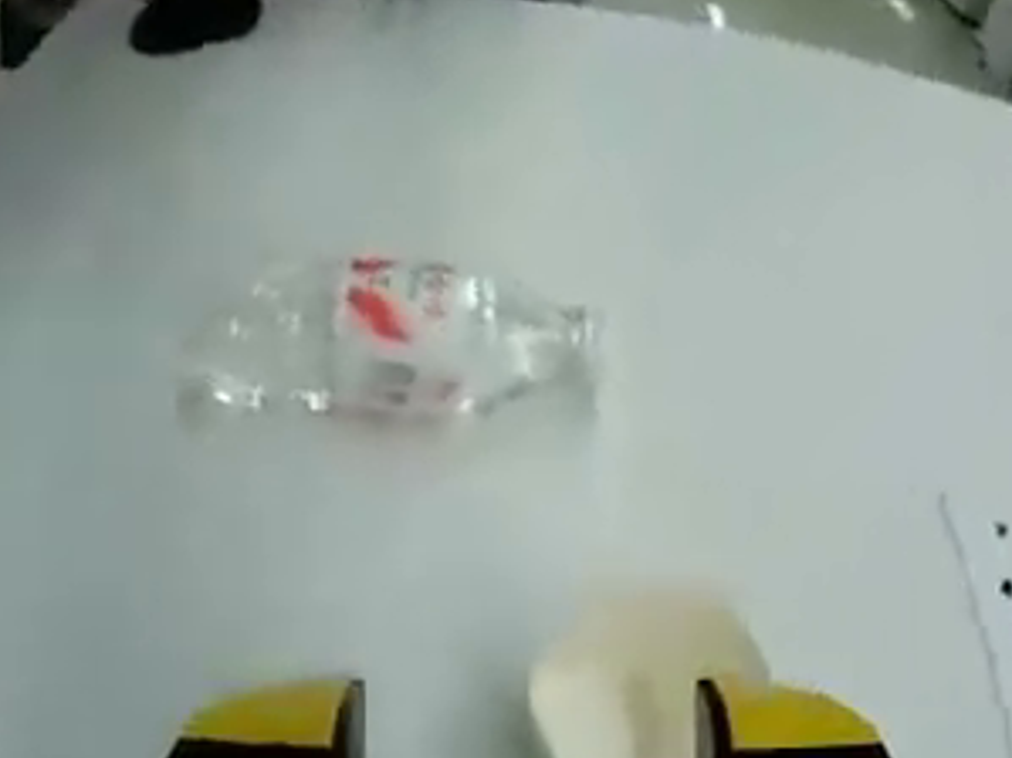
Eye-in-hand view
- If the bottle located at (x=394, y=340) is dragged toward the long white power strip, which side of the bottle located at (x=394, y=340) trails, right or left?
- Left
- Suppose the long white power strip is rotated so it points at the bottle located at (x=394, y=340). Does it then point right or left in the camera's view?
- Left
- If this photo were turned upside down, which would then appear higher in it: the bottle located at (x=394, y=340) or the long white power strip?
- The long white power strip
